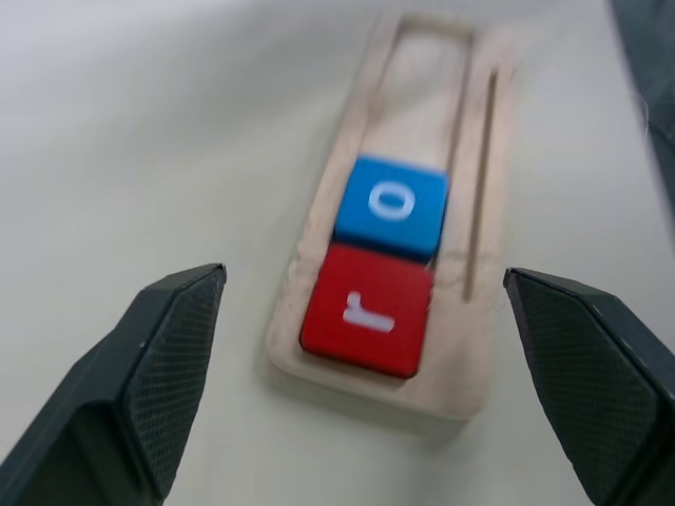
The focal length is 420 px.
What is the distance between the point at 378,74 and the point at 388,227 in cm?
6.9

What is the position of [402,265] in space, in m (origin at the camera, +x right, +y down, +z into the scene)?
(0.017, 0.002, 0.111)

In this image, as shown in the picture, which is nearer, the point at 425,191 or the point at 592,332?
the point at 592,332

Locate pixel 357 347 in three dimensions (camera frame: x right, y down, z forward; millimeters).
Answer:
(4, 22, 101)

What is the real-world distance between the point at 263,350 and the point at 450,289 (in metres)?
0.053

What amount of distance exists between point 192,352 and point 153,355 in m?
0.016

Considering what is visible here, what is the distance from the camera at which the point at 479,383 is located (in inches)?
3.74

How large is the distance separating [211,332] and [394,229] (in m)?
0.055

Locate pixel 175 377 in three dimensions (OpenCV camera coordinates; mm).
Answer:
(-27, 20, 69)

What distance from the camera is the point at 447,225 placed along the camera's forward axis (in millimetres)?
121

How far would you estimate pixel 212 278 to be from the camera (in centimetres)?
9.4

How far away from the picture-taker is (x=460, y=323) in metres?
0.104

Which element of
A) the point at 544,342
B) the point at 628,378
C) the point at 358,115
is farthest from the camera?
the point at 358,115

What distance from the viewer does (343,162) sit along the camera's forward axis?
0.438 feet

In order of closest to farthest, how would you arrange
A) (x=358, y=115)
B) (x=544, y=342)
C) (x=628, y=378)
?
(x=628, y=378)
(x=544, y=342)
(x=358, y=115)

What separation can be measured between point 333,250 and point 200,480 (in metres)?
0.064

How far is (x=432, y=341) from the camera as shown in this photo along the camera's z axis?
10.3 centimetres

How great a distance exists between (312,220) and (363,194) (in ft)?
0.055

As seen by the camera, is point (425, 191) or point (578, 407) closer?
point (578, 407)

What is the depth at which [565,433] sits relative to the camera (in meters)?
0.080

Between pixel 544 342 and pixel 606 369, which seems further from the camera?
pixel 544 342

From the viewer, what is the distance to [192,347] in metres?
0.077

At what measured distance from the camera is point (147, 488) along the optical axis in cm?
6.4
